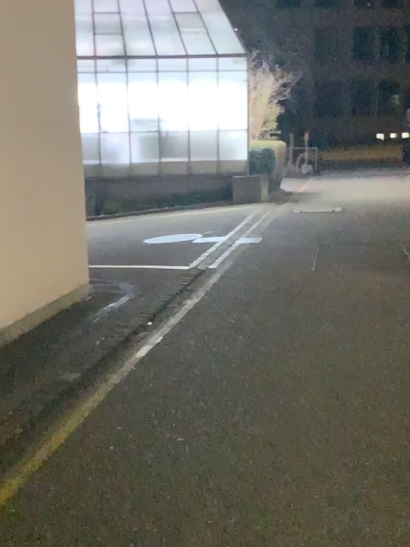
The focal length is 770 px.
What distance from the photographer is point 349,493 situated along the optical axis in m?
3.23

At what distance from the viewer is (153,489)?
3.35m

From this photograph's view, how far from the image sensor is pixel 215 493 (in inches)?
130

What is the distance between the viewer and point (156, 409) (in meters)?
4.32

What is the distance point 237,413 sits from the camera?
13.9 feet

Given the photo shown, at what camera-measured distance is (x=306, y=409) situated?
13.9ft
